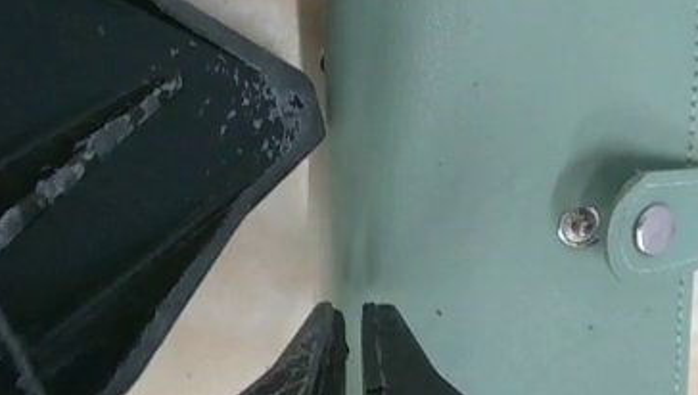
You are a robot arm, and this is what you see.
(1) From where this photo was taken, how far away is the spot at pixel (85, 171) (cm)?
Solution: It's 10.4 cm away.
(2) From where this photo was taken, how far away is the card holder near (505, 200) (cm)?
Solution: It's 15.6 cm away.
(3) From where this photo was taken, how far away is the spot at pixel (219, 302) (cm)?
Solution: It's 16.7 cm away.
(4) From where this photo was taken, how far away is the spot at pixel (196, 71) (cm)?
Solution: It's 12.0 cm away.
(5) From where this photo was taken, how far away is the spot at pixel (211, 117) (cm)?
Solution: It's 12.3 cm away.
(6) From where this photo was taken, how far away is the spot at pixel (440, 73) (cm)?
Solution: It's 14.5 cm away.
